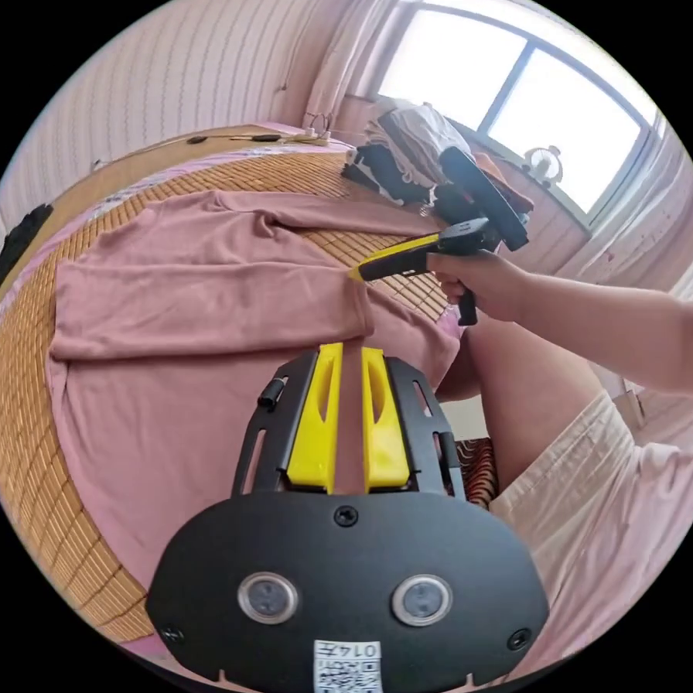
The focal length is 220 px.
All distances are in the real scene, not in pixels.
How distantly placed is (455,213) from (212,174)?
3.033 ft

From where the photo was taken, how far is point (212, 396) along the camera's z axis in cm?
23.7

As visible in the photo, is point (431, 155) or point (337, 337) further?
point (431, 155)

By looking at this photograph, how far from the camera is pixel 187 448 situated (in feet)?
0.658

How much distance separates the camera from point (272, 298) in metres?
0.315

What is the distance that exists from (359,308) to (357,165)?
0.702 metres

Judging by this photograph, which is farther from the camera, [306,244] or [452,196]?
[452,196]

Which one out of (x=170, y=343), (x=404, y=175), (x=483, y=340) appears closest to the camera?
(x=170, y=343)

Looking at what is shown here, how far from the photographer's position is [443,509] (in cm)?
4.5

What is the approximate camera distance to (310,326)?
0.305 metres

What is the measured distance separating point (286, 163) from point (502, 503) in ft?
3.908

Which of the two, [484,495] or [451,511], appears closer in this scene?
[451,511]

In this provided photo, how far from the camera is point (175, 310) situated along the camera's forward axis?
26.3 cm

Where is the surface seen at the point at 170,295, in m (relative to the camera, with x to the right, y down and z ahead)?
(-0.277, -0.080, 0.271)

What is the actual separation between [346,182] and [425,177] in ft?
0.993

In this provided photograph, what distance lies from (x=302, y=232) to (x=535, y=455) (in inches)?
23.47

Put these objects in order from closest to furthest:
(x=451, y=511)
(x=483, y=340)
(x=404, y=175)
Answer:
(x=451, y=511) → (x=483, y=340) → (x=404, y=175)

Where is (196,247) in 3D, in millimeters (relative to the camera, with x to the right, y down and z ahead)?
(-291, -188, 335)

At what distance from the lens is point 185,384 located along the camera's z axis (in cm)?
23.3

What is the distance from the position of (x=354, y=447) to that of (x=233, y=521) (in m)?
0.230

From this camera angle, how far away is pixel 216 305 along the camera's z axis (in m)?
0.287

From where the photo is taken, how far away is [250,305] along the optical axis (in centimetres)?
30.1

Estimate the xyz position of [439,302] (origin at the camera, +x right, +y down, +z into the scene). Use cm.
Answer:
(20.1, -9.4, 43.9)
